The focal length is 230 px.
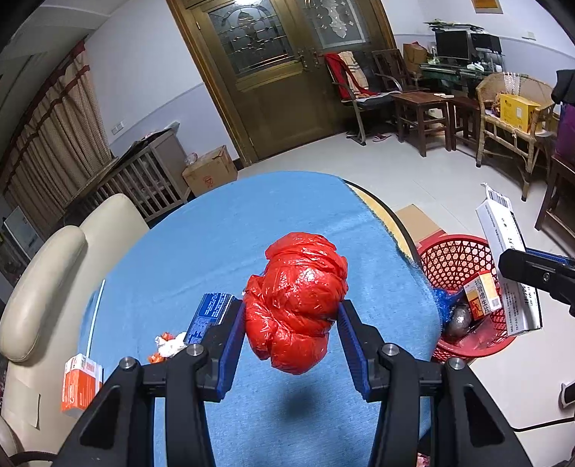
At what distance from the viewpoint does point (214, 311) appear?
0.31 meters

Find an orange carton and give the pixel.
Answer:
[78, 384]

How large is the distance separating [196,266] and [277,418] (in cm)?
35.5

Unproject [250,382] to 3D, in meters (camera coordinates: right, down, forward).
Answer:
(-0.047, 0.186, 0.248)

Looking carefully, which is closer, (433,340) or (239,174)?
(433,340)

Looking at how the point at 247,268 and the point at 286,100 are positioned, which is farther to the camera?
the point at 286,100

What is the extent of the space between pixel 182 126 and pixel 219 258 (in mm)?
2383

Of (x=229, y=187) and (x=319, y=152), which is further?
(x=319, y=152)

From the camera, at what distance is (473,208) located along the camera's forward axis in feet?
3.47

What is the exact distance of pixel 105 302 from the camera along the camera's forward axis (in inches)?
19.82

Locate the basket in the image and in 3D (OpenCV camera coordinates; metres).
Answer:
[457, 259], at (0.334, 0.046, 0.369)

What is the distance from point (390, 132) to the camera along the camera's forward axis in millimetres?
2157

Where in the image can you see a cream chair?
(42, 289)

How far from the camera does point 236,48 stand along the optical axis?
1.83 meters

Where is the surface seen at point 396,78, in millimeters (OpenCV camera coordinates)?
(1234, -1800, 2038)

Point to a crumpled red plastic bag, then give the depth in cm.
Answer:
(297, 301), 10.2 cm

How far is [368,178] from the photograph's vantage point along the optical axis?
1631 mm

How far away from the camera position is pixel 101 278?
2.002ft

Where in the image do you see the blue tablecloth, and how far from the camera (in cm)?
(213, 236), 53.4 cm

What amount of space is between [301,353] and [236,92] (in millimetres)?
2634

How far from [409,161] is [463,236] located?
1.54m

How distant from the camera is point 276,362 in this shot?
9.5 centimetres
